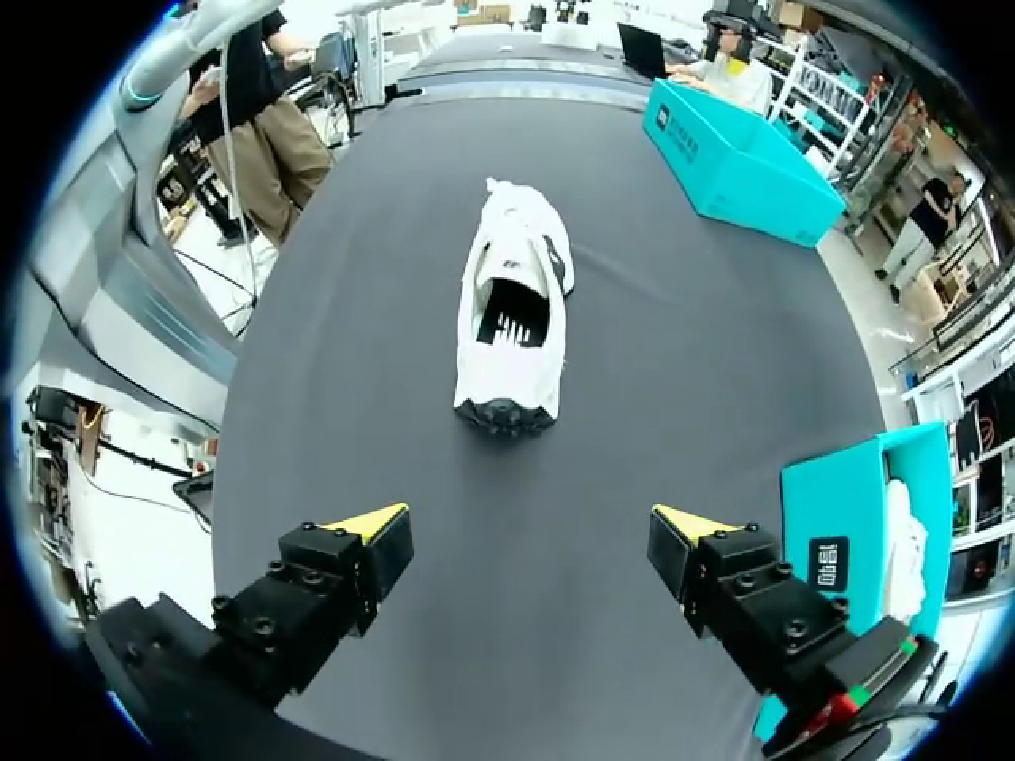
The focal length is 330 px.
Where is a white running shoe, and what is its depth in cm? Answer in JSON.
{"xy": [519, 268], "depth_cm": 25.1}
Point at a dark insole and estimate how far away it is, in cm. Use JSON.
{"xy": [513, 305], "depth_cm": 29.7}
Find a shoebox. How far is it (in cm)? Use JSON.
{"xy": [741, 175], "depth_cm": 34.4}
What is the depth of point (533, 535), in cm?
26.3
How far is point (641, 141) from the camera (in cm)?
52.7
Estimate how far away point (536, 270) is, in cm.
25.7
